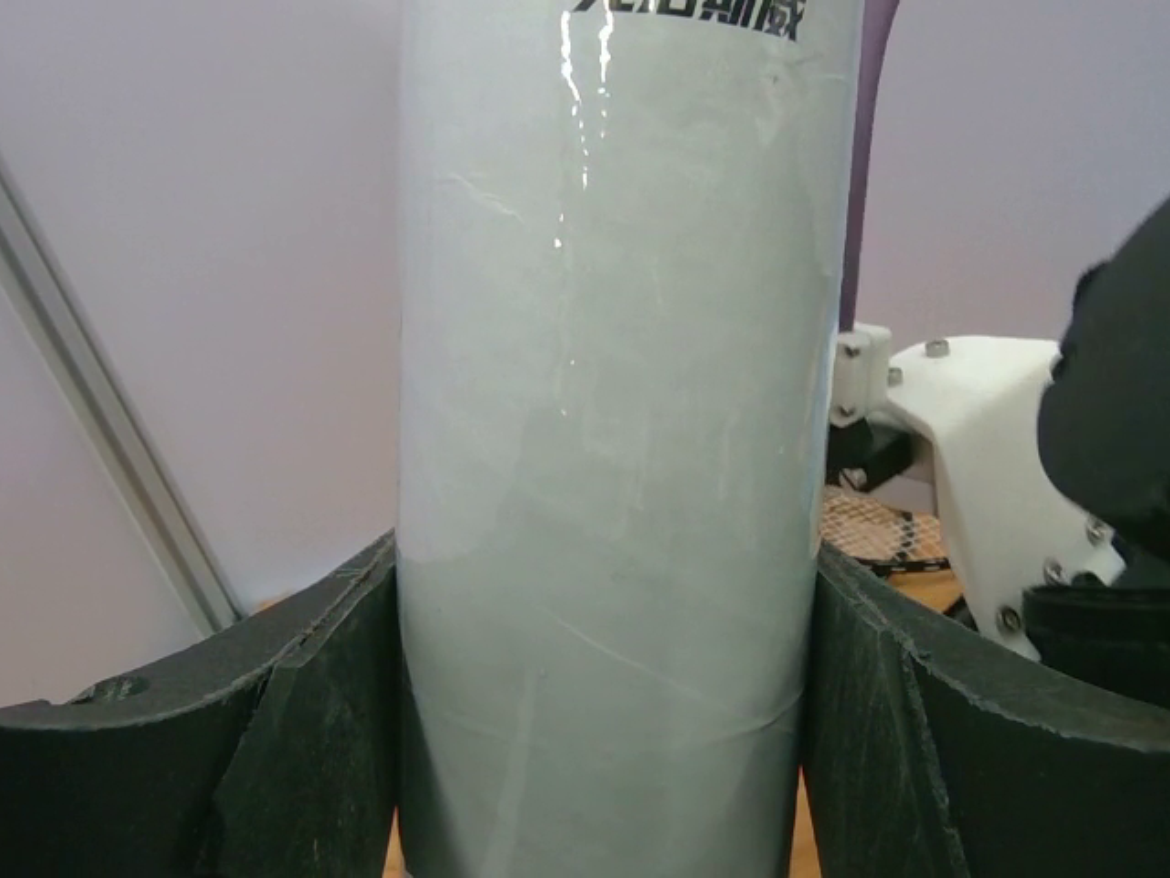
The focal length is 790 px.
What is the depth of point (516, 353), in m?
0.089
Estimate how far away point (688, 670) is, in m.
0.094
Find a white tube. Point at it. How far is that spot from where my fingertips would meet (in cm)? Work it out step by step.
Where the fingertips would meet: pixel (606, 540), depth ≈ 14.9 cm
White tube: pixel (629, 138), depth ≈ 8.4 cm
Forward = object depth - fingertip depth = 8.4 - 14.9 = -6.5 cm
Right of the fingertips ≈ 0.3 cm
Down from the fingertips ≈ -5.0 cm
Straight-line distance = sqrt(forward^2 + right^2 + down^2) = sqrt((-6.5)^2 + 0.3^2 + (-5.0)^2) = 8.2 cm
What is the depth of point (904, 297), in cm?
72.0
